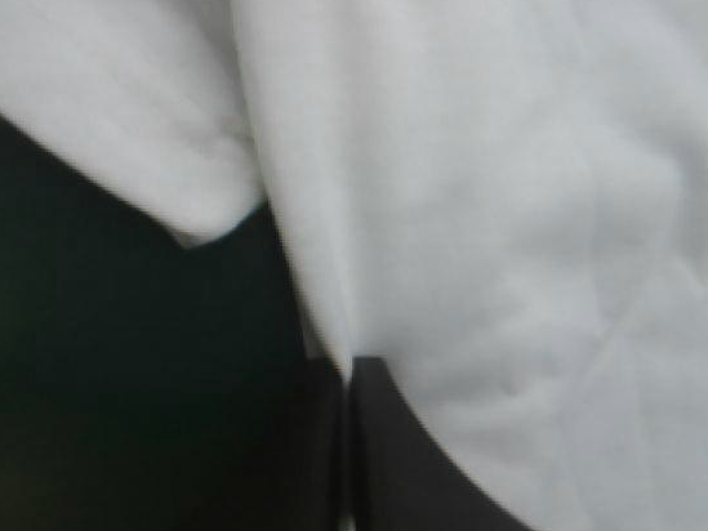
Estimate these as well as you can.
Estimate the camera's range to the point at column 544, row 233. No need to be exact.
Approximately 120 mm.
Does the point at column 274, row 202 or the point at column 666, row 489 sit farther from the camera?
The point at column 666, row 489.
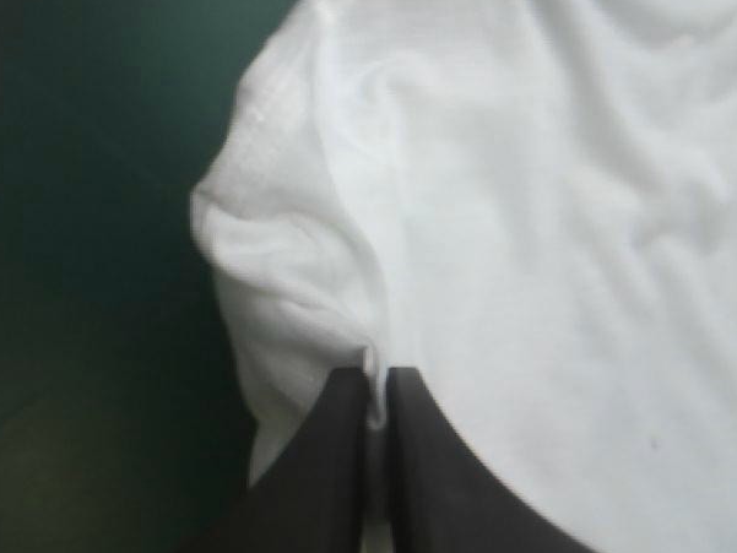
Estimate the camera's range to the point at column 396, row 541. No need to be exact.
Approximately 99 mm.
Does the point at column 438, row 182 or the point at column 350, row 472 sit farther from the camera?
The point at column 438, row 182.
